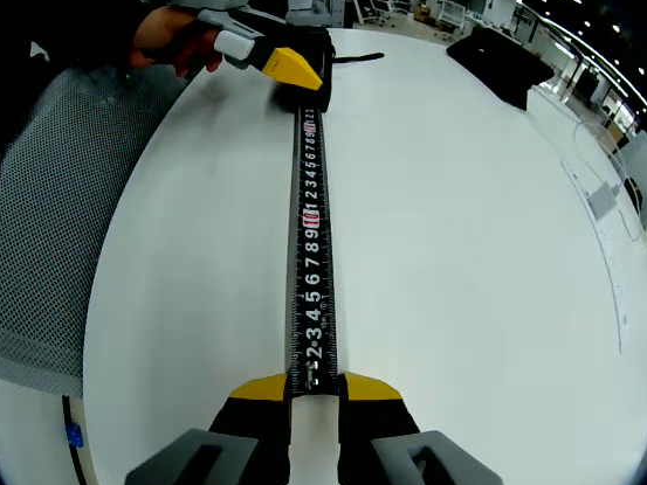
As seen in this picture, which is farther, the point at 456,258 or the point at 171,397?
the point at 456,258

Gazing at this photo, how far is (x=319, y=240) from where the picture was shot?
5.66 inches

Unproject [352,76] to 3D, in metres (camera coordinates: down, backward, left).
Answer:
(-0.220, -0.272, -0.040)

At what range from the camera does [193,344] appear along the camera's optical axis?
0.127 metres

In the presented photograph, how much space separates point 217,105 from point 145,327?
24.9cm

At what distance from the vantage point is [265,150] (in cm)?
20.0

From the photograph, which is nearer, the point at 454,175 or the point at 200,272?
the point at 200,272

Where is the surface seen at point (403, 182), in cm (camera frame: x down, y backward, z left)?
(-4.7, -18.5, -6.3)

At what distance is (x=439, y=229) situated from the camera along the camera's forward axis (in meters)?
0.167

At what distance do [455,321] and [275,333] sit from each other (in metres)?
0.112

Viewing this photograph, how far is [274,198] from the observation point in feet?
0.577

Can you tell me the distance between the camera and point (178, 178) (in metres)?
0.188

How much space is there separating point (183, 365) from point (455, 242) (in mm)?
202

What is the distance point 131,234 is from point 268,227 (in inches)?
4.82

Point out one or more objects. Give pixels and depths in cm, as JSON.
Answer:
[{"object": "blade", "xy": [310, 223], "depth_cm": 14.9}]

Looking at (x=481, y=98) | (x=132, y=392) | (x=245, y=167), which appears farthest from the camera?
(x=481, y=98)

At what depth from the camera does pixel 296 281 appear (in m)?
0.125

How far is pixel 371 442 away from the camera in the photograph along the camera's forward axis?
52 mm
